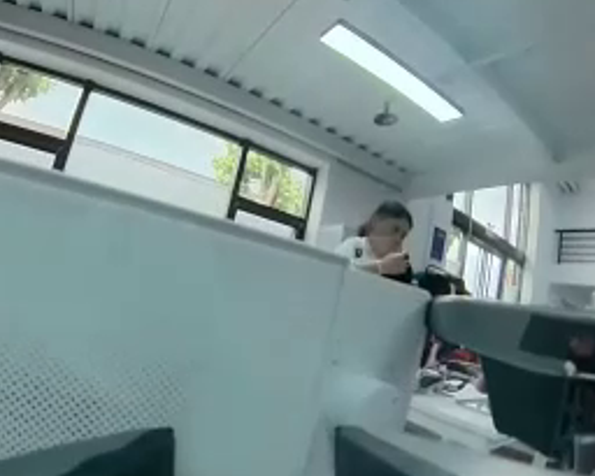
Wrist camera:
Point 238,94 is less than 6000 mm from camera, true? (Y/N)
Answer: Y.
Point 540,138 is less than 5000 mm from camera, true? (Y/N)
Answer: Y.
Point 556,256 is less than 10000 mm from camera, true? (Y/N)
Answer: Y.
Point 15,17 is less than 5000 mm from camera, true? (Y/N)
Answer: Y.
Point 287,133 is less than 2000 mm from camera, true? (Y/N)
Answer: N.
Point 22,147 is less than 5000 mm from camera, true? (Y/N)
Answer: Y.
